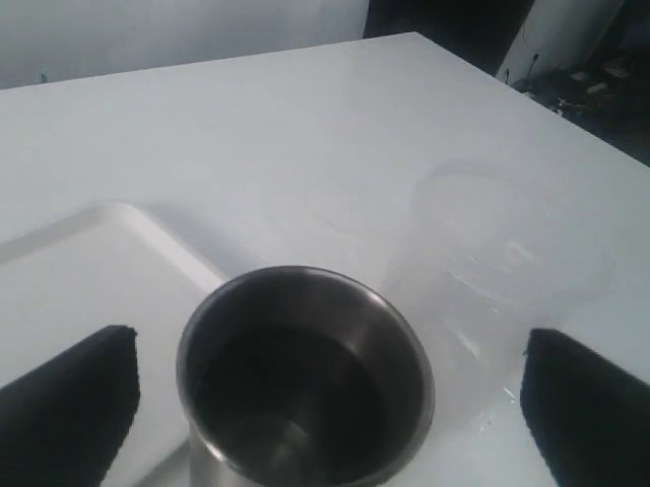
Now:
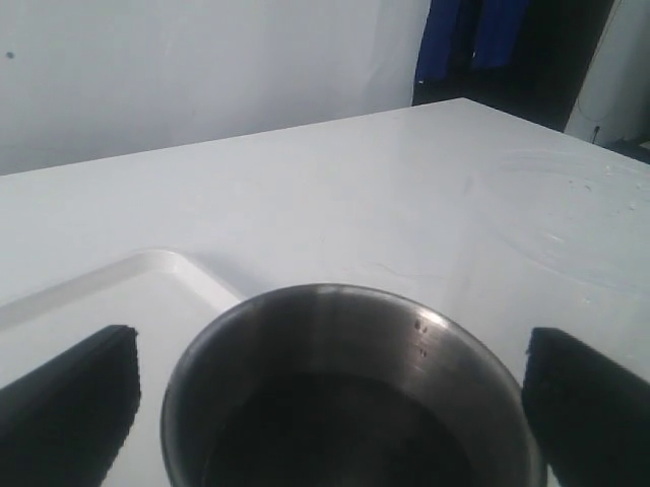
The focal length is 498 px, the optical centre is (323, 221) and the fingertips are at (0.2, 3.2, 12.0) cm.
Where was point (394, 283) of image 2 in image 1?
[340, 241]
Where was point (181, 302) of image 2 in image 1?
[139, 257]
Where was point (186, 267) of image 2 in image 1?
[142, 221]
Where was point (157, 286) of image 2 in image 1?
[115, 239]
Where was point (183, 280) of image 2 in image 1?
[140, 234]
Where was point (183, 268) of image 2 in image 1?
[139, 222]
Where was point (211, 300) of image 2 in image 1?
[169, 256]
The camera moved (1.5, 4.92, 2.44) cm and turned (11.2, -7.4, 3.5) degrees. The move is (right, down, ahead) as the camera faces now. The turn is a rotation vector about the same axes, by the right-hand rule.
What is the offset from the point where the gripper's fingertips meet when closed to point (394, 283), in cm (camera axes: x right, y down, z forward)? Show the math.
Same point in image 1: (340, 241)
Lens distortion: small
With the camera's turn undone = (340, 241) rotated by (-11.2, 7.4, -3.5) degrees = (411, 338)
Disparity in y = 338 - 283 = 55 px
Pixels from centre = 338 - 221 = 117 px
Depth = (focal length * move down - pixels from centre * move ahead) / disparity = (498 * 4.92 - 117 * 2.44) / 55 = (2450.16 - 285.48) / 55 = 2164.68 / 55 = 39.4 cm
Right of the camera = (x - centre x) * depth / focal length = (394 - 323) * 39.4 / 498 = 5.6 cm
Down from the camera = (y - centre y) * depth / focal length = (283 - 221) * 39.4 / 498 = 4.9 cm
Offset = (right, down, depth) - fingertips = (5.6, 4.9, 39.4) - (0.2, 3.2, 12.0) = (5.4, 1.7, 27.4) cm
Between the fingers? no
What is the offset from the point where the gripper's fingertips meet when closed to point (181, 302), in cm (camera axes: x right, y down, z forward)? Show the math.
Same point in image 1: (139, 257)
Lens distortion: small
With the camera's turn undone = (139, 257) rotated by (-11.2, 7.4, -3.5) degrees = (210, 364)
Disparity in y = 364 - 302 = 62 px
Pixels from centre = 364 - 221 = 143 px
Depth = (focal length * move down - pixels from centre * move ahead) / disparity = (498 * 4.92 - 143 * 2.44) / 62 = (2450.16 - 348.92) / 62 = 2101.24 / 62 = 33.9 cm
Right of the camera = (x - centre x) * depth / focal length = (181 - 323) * 33.9 / 498 = -9.7 cm
Down from the camera = (y - centre y) * depth / focal length = (302 - 221) * 33.9 / 498 = 5.5 cm
Offset = (right, down, depth) - fingertips = (-9.7, 5.5, 33.9) - (0.2, 3.2, 12.0) = (-9.9, 2.3, 21.9) cm
Between the fingers? no
